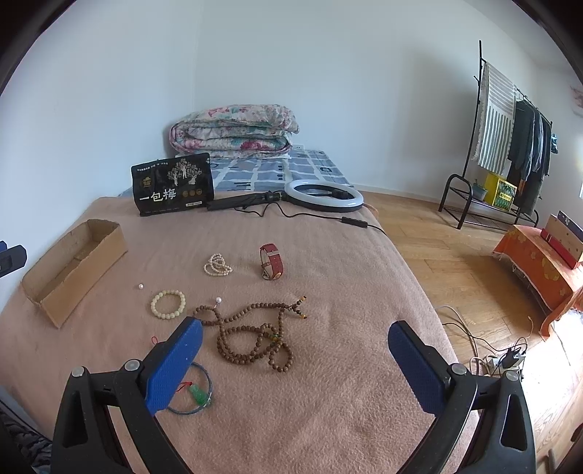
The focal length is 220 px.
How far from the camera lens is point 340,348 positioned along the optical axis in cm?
26.7

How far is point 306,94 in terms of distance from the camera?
4.412 feet

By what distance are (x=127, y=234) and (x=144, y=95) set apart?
2.803ft

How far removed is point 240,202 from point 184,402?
1.643 feet

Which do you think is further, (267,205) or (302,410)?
(267,205)

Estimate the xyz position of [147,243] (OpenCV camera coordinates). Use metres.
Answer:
(-0.329, -0.024, 0.428)

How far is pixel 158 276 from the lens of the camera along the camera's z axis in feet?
1.135

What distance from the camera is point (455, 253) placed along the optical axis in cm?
112.0

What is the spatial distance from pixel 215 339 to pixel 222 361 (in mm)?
36

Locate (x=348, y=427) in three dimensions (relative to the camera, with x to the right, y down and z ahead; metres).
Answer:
(0.060, 0.186, 0.182)

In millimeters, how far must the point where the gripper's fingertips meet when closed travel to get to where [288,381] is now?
149

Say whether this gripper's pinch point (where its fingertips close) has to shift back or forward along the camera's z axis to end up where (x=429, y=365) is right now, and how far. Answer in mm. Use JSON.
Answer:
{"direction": "back", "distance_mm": 63}

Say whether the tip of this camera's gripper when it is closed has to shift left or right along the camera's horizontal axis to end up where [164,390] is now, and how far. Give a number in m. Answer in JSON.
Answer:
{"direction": "left", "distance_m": 0.049}

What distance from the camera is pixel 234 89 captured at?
1287 millimetres

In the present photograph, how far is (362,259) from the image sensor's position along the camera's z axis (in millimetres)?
429

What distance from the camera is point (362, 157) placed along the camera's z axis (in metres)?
1.637

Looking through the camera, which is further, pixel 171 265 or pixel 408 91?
pixel 408 91

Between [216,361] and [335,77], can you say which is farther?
[335,77]

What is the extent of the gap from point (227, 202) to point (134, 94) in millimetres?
829

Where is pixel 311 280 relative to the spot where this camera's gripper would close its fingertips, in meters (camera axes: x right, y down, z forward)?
(0.029, 0.008, 0.243)

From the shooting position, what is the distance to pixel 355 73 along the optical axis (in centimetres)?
122.7

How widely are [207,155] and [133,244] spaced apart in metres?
0.297

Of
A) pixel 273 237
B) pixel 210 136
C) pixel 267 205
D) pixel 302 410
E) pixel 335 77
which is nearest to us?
pixel 302 410

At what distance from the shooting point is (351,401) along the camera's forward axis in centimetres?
20.8

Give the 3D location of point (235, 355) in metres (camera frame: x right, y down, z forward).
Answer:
(-0.069, 0.122, 0.243)

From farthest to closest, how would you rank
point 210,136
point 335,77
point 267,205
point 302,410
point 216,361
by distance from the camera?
point 335,77 → point 210,136 → point 267,205 → point 216,361 → point 302,410

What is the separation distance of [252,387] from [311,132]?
1.693 metres
